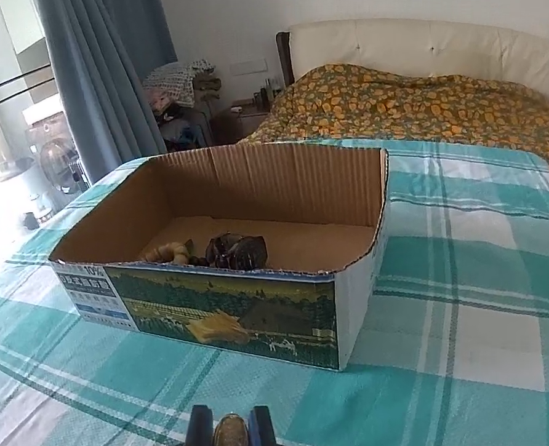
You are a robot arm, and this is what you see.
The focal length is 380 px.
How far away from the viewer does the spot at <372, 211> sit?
0.395m

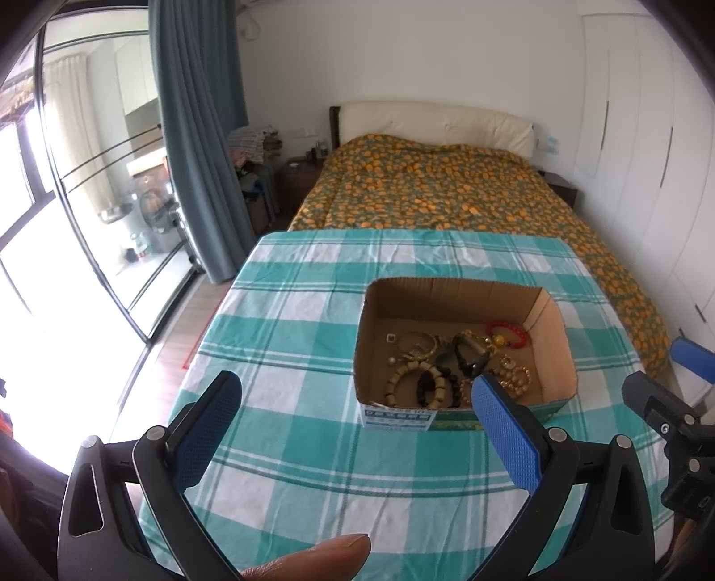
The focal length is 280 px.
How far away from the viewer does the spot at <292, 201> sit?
2.329m

